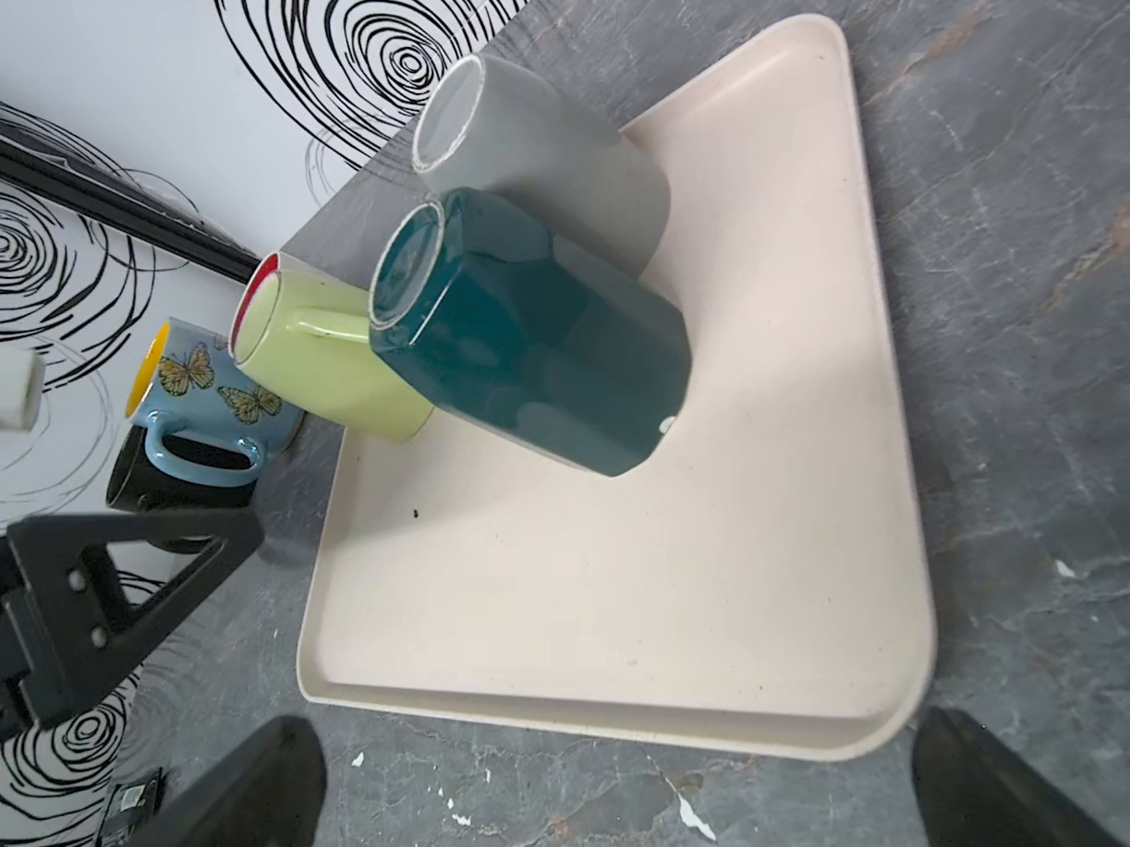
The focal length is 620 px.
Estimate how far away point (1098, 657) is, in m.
0.15
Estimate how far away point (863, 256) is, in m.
0.22
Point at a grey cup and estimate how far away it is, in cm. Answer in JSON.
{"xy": [508, 136], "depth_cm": 24.9}
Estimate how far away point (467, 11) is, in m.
0.57
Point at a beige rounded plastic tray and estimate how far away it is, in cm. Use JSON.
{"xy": [699, 602], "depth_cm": 22.5}
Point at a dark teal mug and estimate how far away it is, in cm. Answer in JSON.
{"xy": [533, 340], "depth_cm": 21.8}
